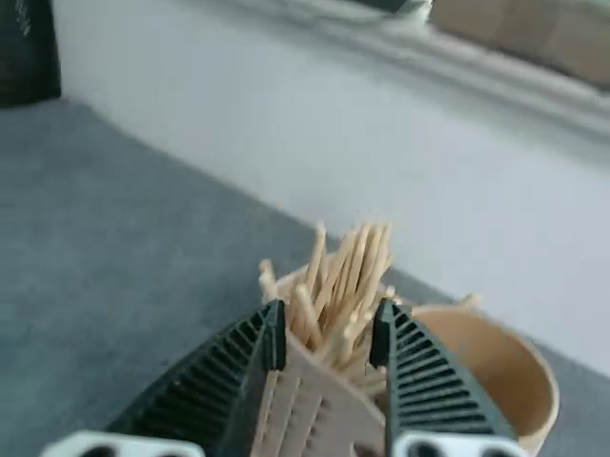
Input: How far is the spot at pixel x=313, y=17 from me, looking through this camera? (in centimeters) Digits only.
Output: 40.1
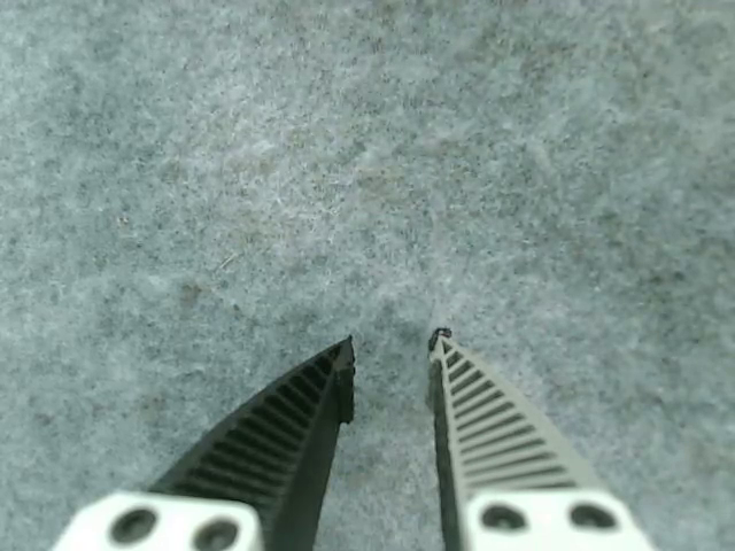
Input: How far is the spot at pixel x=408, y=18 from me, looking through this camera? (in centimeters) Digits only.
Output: 13.5
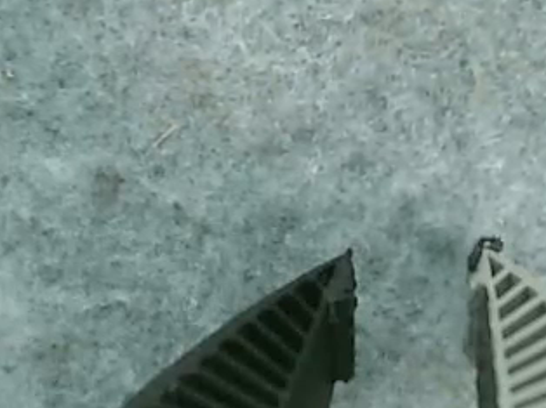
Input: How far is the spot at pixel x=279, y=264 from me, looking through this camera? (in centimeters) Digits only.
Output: 13.4
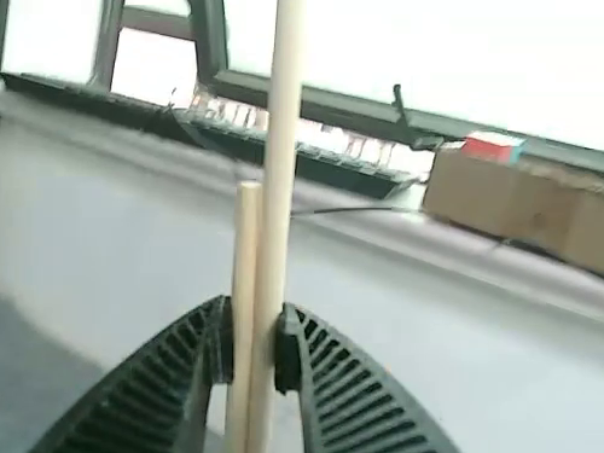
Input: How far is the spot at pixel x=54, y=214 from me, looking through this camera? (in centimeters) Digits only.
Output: 61.1
